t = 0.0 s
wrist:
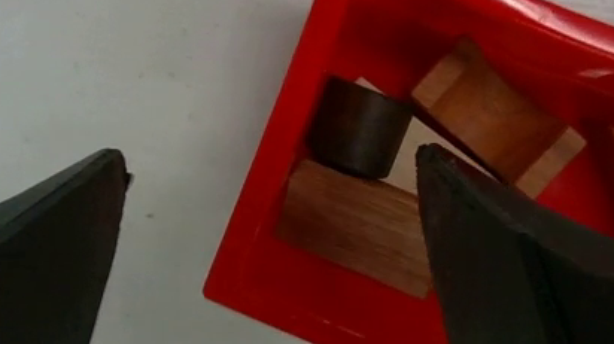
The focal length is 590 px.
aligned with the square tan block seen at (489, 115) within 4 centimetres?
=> no
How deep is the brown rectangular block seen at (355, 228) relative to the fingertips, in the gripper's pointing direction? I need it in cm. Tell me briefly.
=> Approx. 1.4 centimetres.
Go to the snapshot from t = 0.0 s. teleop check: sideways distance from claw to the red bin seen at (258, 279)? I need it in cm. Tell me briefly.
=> Probably 0.5 centimetres left.
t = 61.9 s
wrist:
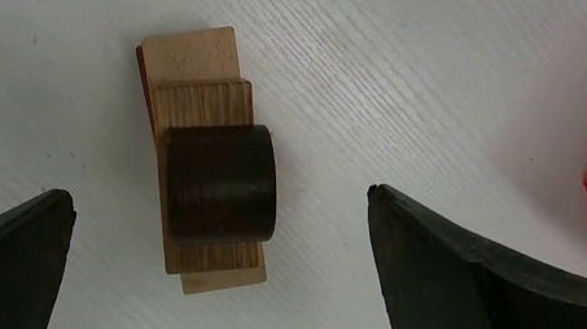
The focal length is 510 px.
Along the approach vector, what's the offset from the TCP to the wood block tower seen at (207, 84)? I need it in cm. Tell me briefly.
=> 2.8 centimetres.
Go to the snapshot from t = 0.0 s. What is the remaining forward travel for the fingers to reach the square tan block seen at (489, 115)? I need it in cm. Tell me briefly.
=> Approximately 5.0 centimetres.
